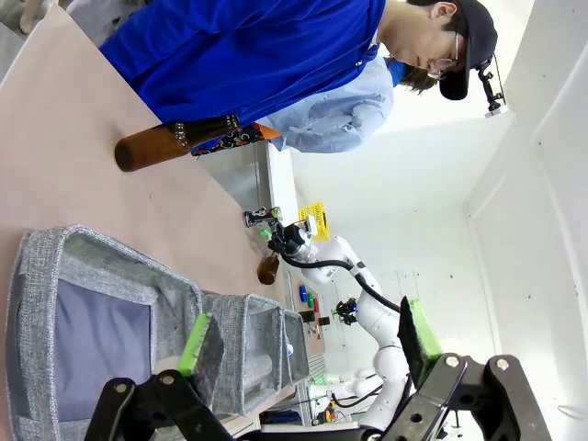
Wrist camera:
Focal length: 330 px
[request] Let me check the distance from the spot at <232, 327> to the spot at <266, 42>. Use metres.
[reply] 0.495 m.
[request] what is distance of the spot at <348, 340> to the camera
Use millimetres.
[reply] 3582 mm.
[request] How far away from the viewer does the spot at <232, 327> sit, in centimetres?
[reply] 52.2 cm.
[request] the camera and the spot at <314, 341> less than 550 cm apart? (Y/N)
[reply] Y.
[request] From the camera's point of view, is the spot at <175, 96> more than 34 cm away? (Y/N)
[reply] Y.
